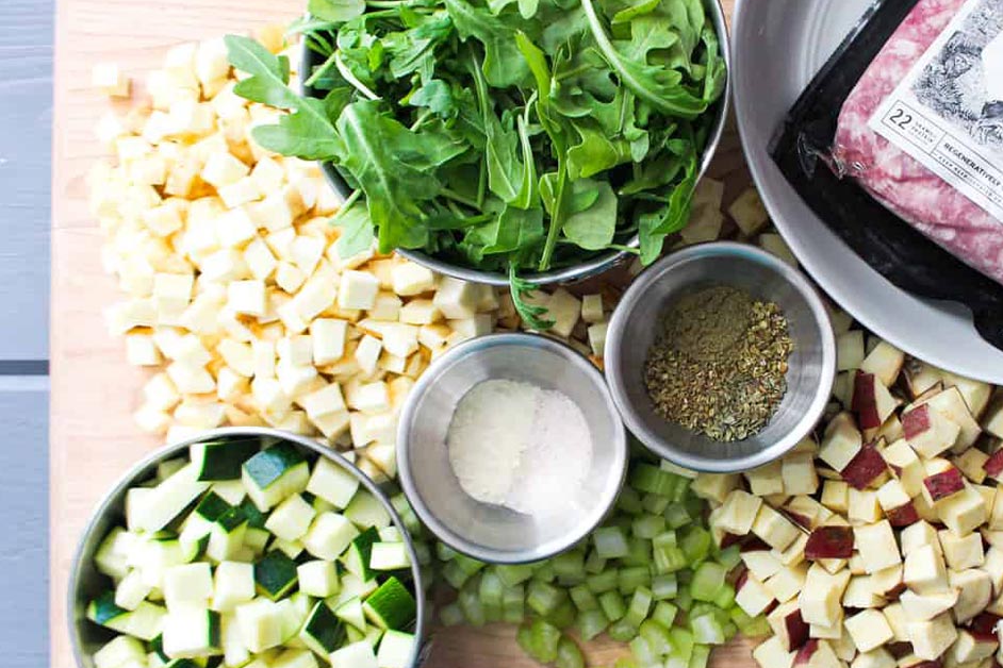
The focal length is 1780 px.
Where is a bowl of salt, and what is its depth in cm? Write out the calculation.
Pixel: (511, 448)
Endpoints: (509, 563), (513, 335)
Apparent size = sqrt((513 - 509)**2 + (563 - 335)**2) = 228 px
True size ~ 9.0 cm
Distance from the camera = focal length * true size / apparent size = 1780 * 9.0 / 228 = 70.3 cm
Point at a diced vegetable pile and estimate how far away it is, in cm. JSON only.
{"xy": [935, 541], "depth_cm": 70.8}
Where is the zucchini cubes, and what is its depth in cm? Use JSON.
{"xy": [256, 601], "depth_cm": 68.5}
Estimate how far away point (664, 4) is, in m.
0.63
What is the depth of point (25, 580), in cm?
74.6
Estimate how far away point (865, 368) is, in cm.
71.1
